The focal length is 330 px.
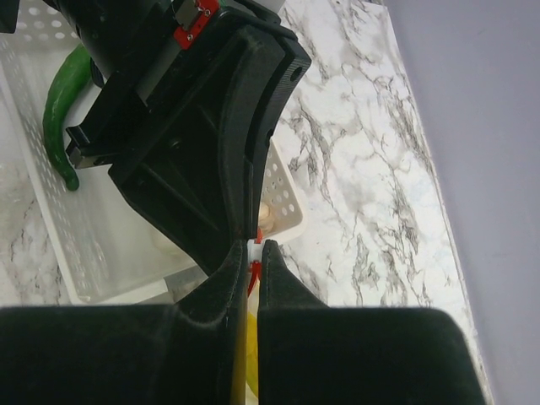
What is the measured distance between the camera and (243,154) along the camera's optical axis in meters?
0.15

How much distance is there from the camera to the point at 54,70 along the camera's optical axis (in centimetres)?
34.9

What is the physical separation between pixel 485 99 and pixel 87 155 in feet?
1.67

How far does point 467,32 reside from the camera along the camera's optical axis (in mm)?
473

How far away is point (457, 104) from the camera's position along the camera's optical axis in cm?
49.7

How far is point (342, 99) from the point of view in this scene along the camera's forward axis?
0.49 metres

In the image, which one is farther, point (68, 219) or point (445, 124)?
point (445, 124)

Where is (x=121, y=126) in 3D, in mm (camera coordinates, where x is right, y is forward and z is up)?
(-69, 150, 36)

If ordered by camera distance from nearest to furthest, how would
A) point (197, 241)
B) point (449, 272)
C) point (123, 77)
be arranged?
point (123, 77)
point (197, 241)
point (449, 272)

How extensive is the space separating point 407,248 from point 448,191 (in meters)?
0.13

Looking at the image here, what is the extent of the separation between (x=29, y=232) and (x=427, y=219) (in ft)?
1.64

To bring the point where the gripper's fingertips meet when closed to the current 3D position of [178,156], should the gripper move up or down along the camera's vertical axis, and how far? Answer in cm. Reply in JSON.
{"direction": "up", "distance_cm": 4.2}

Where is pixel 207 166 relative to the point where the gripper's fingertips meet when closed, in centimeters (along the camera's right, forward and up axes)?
(-2.3, 0.1, 3.7)

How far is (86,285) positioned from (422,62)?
0.58 meters

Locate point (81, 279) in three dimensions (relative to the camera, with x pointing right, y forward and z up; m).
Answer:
(-0.165, 0.285, -0.065)

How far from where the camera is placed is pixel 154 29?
117mm

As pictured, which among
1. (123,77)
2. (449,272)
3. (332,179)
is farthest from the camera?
(449,272)

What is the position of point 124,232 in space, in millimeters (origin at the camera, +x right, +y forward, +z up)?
(-151, 337, -29)

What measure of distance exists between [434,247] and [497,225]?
0.09 m

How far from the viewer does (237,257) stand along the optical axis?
11.8cm

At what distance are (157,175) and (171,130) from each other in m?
0.02

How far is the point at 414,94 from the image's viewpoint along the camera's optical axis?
1.845 ft

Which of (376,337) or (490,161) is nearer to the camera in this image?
(376,337)

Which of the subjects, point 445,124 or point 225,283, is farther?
point 445,124

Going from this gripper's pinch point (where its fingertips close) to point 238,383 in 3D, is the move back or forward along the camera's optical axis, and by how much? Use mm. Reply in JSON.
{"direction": "back", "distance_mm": 78}

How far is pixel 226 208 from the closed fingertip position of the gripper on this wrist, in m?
0.02

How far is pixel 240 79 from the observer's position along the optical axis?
4.73 inches
